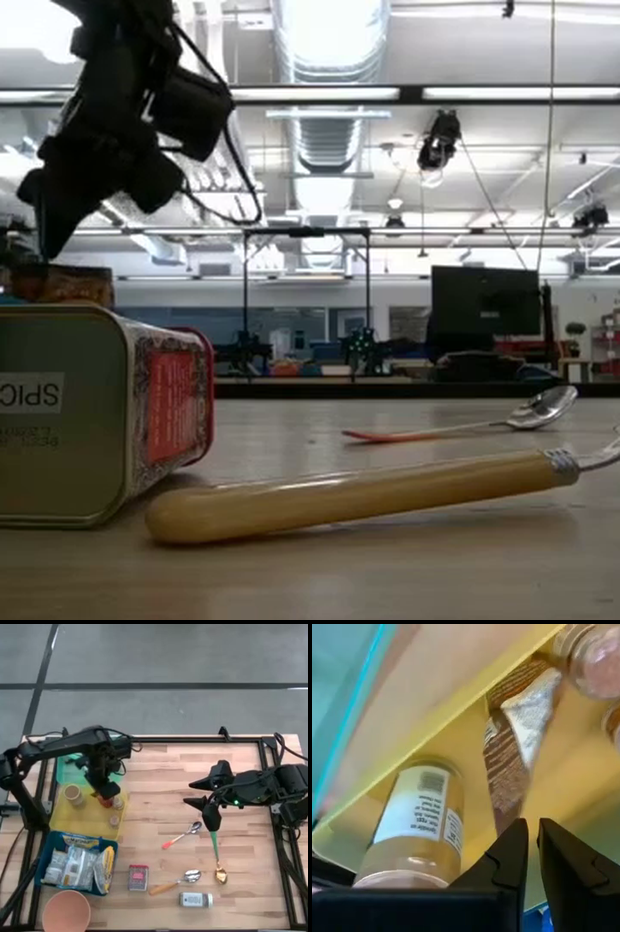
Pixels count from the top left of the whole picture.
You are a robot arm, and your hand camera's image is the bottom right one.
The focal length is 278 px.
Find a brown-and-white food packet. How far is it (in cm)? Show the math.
Pixel: (515, 744)
Edge pixels: (485, 736), (536, 752)
Size in the image = √((536 − 485)² + (752 − 736)²) = 53 px
True size ≈ 2.8 cm
Depth = focal length × true size ÷ size in the image = 278 × 2.8 ÷ 53 = 14.7 cm
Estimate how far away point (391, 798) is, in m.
0.19
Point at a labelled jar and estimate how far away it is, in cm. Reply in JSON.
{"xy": [411, 825], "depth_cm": 16.3}
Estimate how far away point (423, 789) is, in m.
0.19
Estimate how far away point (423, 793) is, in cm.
18.7
